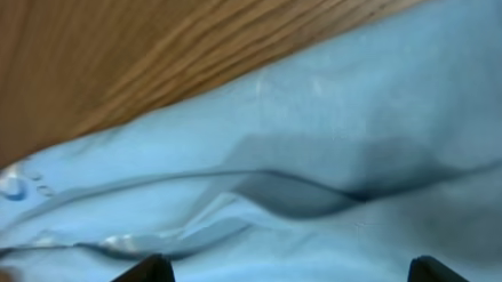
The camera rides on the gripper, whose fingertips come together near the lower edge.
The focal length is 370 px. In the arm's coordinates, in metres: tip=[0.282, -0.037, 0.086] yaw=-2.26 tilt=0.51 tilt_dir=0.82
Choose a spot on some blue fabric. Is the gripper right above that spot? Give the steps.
Blue fabric: pixel (415, 142)
Going straight down, the gripper lands at: (392, 143)
Offset right in the picture: about 0.010 m
Offset up in the picture: about 0.003 m
Picture right, in the arm's axes = (cos(yaw), sin(yaw)) = (cos(-2.26), sin(-2.26)) = (-0.636, -0.772)
Picture up, in the arm's axes = (-sin(yaw), cos(yaw)) = (0.772, -0.636)
Move = offset right * picture right + offset up * picture up = 0.010 * (-0.636, -0.772) + 0.003 * (0.772, -0.636) = (-0.004, -0.010) m
Target = tip + move = (0.282, -0.037) + (-0.004, -0.010) = (0.278, -0.047) m
Length of the move = sqrt((-0.004)^2 + (-0.010)^2) = 0.011 m
Lined up (within 0.02 m)? 0.011 < 0.02, so yes
